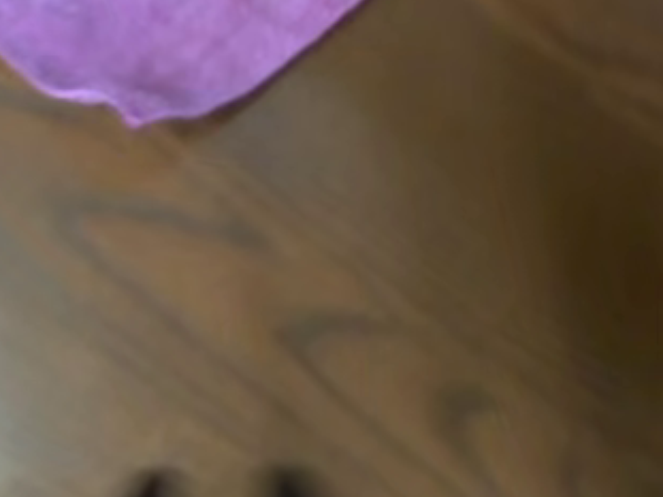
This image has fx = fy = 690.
1. Tell me the distance from the viewpoint to pixel <340, 22>.
A) 0.134 metres
B) 0.229 metres
C) 0.667 metres
D) 0.391 metres
D
2. Tell me the distance from the viewpoint to pixel <250, 218>.
A) 0.164 metres
B) 0.245 metres
C) 0.365 metres
D) 0.110 metres
C
3. Tell me the distance from the viewpoint to pixel <459, 133>.
A) 0.405 metres
B) 0.184 metres
C) 0.273 metres
D) 0.601 metres
A
4. Tell me the distance from the viewpoint to pixel <99, 261>.
A) 0.340 metres
B) 0.526 metres
A
5. Tell me the distance from the viewpoint to pixel <542, 41>.
A) 0.044 metres
B) 0.426 metres
C) 0.094 metres
D) 0.200 metres
B
6. Tell me the distance from the viewpoint to pixel <448, 225>.
A) 1.812 metres
B) 0.187 metres
C) 0.850 metres
D) 0.398 metres
D
